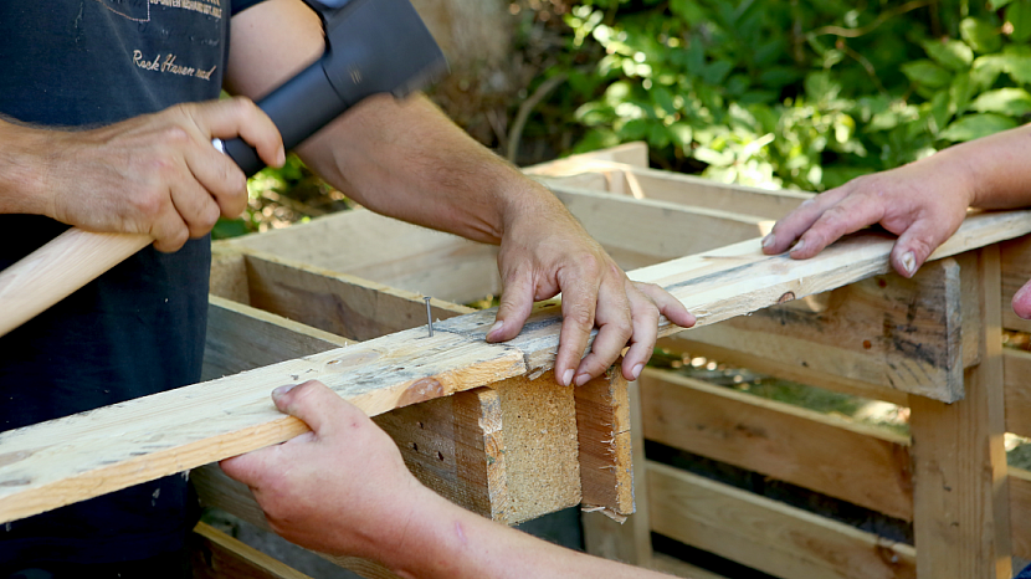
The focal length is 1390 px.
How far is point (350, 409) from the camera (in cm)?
93.2
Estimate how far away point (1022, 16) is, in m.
1.707
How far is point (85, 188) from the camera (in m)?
0.989
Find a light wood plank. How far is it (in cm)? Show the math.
Pixel: (862, 333)
Endpoints: (681, 338), (974, 336)
Apparent size = sqrt((974 - 681)^2 + (338 - 336)^2) = 293 px
Real size: about 27.2 cm
Distance = focal length * real size / apparent size = 1390 * 27.2 / 293 = 129.0 cm
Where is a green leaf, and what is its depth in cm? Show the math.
Pixel: (976, 127)
Endpoints: (939, 134), (1015, 121)
Apparent size = sqrt((1015 - 939)^2 + (134 - 121)^2) = 77 px
Real size: about 9.3 cm
Distance = focal length * real size / apparent size = 1390 * 9.3 / 77 = 167.9 cm
